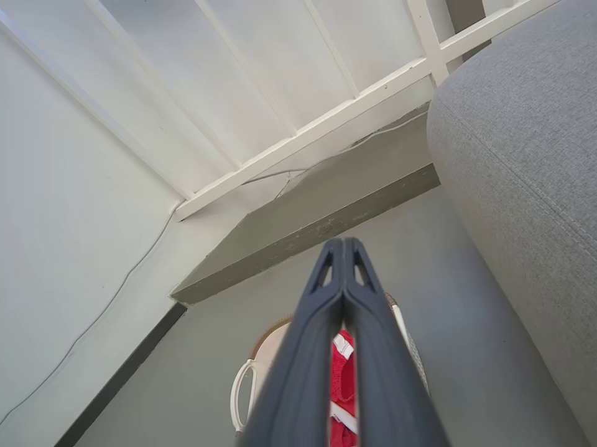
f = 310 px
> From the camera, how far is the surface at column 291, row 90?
101 centimeters
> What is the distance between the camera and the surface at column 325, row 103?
103 centimeters
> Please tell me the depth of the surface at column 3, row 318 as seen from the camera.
82 centimeters
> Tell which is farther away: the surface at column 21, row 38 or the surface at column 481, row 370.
The surface at column 21, row 38
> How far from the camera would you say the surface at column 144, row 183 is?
95 centimeters
